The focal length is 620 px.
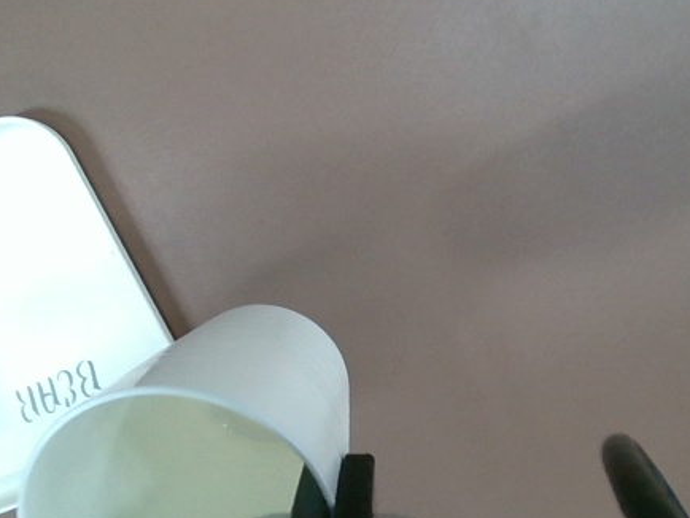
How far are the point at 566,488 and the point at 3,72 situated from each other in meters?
0.413

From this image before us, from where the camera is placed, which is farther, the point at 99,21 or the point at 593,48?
the point at 99,21

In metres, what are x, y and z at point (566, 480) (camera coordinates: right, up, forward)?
(0.138, -0.138, 0.374)

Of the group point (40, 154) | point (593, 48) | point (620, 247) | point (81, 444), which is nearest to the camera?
point (81, 444)

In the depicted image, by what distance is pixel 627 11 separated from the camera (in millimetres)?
302

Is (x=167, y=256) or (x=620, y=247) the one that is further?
(x=167, y=256)

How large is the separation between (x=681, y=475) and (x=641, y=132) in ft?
0.693

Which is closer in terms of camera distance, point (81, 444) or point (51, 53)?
point (81, 444)

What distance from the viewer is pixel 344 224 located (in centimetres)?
35.0

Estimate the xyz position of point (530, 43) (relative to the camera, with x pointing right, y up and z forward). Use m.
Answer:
(0.096, 0.111, 0.312)

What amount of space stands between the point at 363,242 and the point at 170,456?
0.191m

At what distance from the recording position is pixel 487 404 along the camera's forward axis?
0.367 meters

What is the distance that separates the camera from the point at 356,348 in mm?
369

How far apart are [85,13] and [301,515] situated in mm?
309

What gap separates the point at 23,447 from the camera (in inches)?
16.35

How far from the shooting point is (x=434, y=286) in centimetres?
35.3

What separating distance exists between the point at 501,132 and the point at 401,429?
0.188 m

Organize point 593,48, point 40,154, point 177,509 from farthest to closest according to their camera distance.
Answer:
point 40,154 → point 593,48 → point 177,509

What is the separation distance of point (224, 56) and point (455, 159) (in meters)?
0.136

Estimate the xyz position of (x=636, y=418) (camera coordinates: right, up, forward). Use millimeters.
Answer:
(175, -96, 358)

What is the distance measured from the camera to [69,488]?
14.6 cm

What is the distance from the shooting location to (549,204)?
13.07 inches

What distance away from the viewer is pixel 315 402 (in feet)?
0.490
